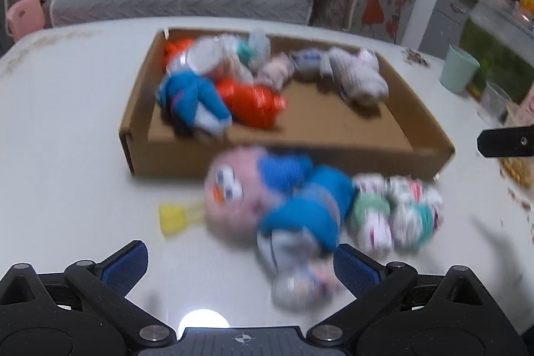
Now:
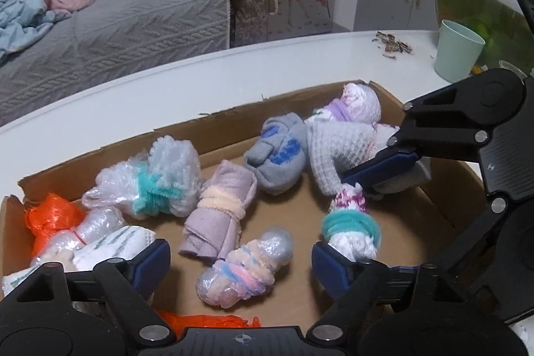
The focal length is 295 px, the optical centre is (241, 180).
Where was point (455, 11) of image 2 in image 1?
[469, 46]
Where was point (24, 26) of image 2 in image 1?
out of view
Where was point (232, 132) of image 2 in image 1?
[288, 48]
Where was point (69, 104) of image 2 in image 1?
[188, 20]
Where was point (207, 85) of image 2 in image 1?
hidden
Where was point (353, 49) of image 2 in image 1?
[382, 50]
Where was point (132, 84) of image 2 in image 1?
[233, 23]
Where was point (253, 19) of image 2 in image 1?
[327, 29]
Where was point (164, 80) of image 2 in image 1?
[254, 27]
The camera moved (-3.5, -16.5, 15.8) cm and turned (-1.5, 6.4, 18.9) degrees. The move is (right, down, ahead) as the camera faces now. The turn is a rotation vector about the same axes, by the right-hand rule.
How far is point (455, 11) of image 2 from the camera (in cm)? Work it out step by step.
Match in image 1: (469, 46)
Lens distortion: too large to triangulate
Estimated depth ≈ 33.3 cm
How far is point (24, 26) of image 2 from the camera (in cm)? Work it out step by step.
Match in image 1: out of view, so can't triangulate
Estimated depth ≈ 70.9 cm
